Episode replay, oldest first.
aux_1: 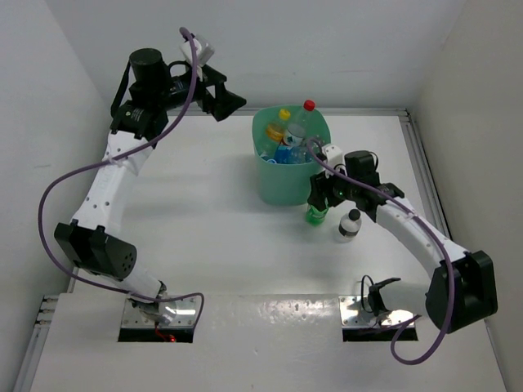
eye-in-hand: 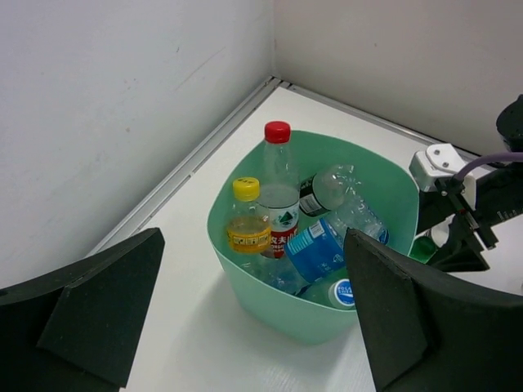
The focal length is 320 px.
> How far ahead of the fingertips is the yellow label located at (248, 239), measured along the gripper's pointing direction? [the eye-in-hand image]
13.2 cm.
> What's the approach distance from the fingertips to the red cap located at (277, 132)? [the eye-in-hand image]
22.1 cm.
